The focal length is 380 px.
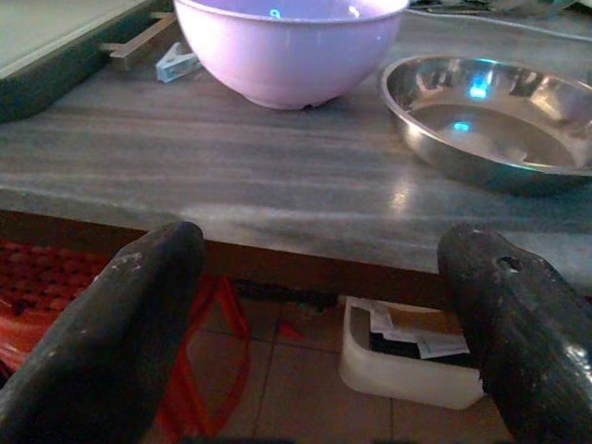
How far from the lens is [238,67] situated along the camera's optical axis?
21.8 cm

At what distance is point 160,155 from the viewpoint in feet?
0.67

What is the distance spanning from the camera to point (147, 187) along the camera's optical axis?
0.18 m

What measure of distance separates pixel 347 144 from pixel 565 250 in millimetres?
122

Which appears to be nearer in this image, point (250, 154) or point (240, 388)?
point (250, 154)

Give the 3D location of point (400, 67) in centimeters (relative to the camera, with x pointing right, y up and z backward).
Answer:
(6.5, 9.8, -24.1)

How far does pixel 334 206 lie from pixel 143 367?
128 millimetres

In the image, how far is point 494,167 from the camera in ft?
0.60

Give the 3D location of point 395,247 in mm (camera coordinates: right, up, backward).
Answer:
(44, -12, -173)

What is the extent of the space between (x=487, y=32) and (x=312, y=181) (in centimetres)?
36.2

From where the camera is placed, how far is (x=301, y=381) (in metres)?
0.85

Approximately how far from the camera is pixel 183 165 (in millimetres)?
198

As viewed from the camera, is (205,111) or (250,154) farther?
(205,111)

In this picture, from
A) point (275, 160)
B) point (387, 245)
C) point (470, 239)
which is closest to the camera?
point (470, 239)

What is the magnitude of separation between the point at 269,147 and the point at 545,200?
5.93 inches

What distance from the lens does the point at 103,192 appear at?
0.598 feet

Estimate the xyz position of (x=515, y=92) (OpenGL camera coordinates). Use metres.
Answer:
(0.147, 0.086, -0.254)

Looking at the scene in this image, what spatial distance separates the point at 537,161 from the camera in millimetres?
218

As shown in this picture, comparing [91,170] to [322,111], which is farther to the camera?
[322,111]

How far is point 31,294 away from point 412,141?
44.5 centimetres

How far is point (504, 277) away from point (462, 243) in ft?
0.06

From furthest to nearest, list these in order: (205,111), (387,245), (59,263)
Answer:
1. (59,263)
2. (205,111)
3. (387,245)

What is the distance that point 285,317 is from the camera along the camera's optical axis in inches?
37.30
